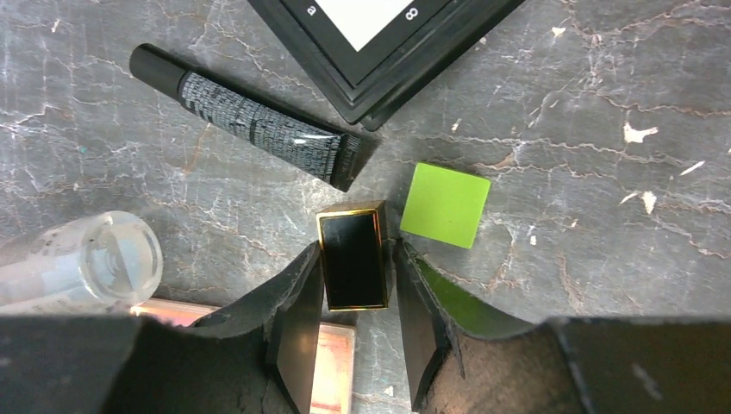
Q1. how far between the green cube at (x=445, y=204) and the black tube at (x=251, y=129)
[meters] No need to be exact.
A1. 0.08 m

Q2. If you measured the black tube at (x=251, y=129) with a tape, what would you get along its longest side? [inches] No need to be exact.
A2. 4 in

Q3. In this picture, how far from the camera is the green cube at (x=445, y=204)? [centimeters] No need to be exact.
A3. 12 cm

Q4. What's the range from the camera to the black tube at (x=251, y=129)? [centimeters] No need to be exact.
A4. 14 cm

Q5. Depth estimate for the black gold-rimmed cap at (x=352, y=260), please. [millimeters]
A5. 134 mm

